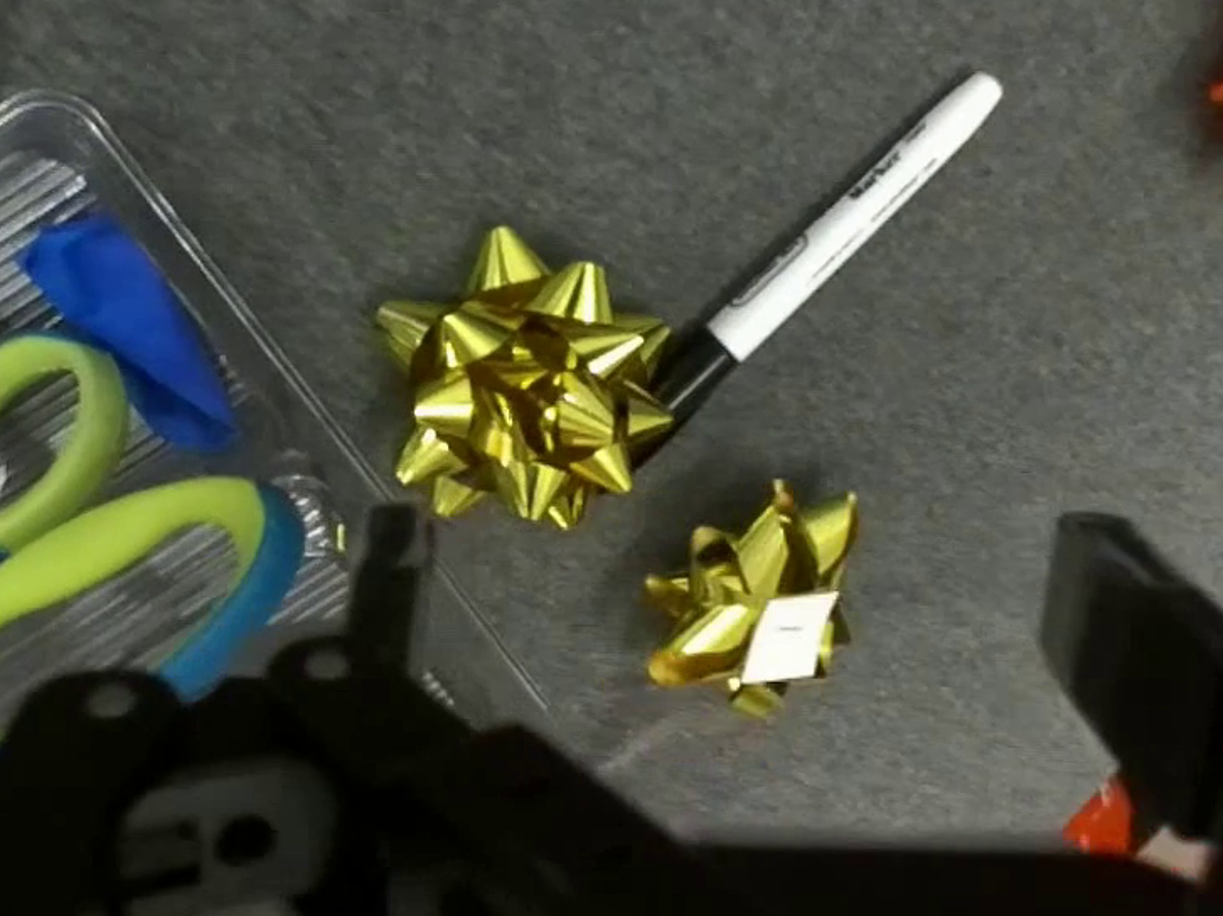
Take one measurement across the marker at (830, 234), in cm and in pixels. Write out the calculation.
Real size ≈ 10.7 cm
Opposite edges: (662, 402), (991, 76)
Size in pixels = √((991 − 662)² + (402 − 76)²) = 463 px
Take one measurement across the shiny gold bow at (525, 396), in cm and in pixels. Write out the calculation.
Real size ≈ 6.2 cm
Opposite edges: (519, 239), (530, 520)
Size in pixels = √((530 − 519)² + (520 − 239)²) = 281 px
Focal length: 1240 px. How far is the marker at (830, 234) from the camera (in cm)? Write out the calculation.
Distance from the camera = focal length × real size ÷ size in pixels = 1240 × 10.7 ÷ 463 = 28.7 cm
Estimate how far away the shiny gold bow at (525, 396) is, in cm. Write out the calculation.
Distance from the camera = focal length × real size ÷ size in pixels = 1240 × 6.2 ÷ 281 = 27.4 cm
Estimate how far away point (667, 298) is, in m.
0.294
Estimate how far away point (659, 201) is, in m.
0.281
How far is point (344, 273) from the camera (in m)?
0.270
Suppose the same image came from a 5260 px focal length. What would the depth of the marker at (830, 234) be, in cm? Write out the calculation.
Distance from the camera = focal length × real size ÷ size in pixels = 5260 × 10.7 ÷ 463 = 121.6 cm
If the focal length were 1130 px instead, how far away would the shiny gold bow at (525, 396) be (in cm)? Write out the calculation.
Distance from the camera = focal length × real size ÷ size in pixels = 1130 × 6.2 ÷ 281 = 24.9 cm
